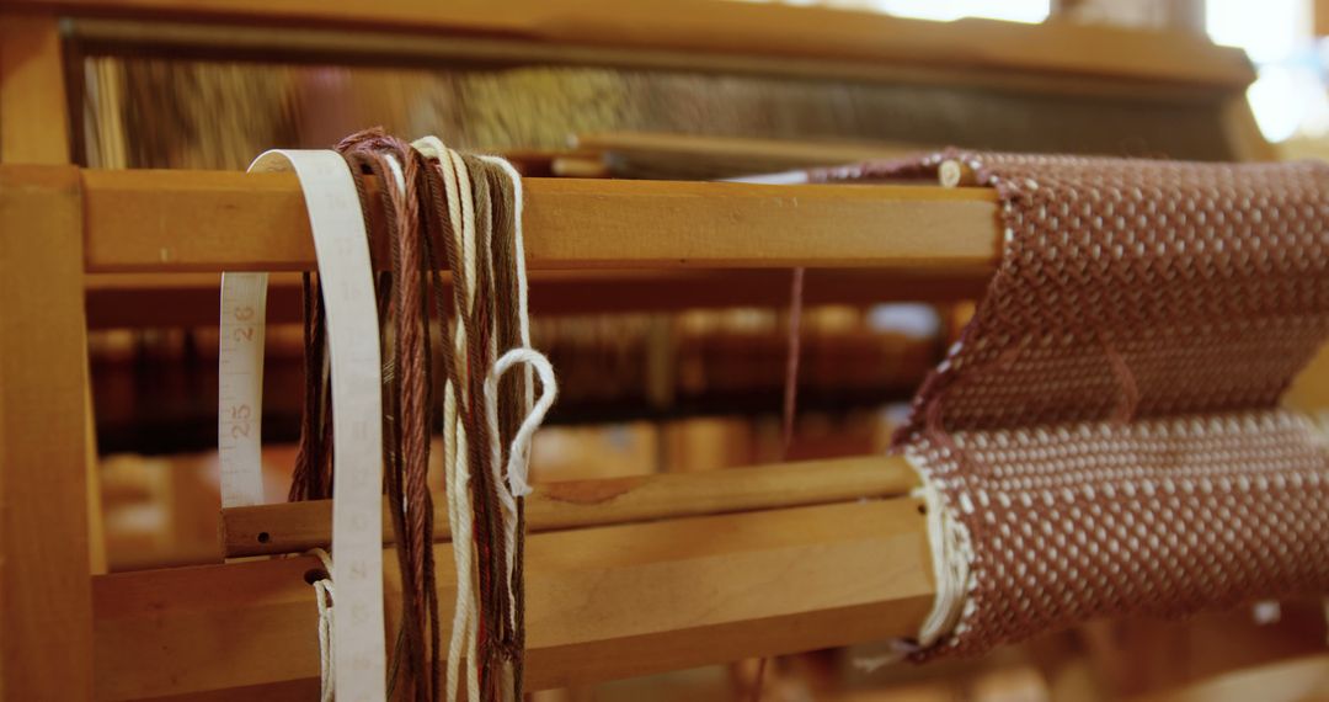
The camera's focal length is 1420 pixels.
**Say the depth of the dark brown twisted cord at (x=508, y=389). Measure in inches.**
13.0 in

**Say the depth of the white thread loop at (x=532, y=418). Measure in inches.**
12.3 in

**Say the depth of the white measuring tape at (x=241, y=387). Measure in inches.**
13.5 in

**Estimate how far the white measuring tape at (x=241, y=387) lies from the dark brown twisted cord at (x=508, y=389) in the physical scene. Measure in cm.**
6.7 cm

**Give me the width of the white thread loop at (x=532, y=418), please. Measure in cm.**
1.4 cm

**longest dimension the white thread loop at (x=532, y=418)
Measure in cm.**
3.3 cm

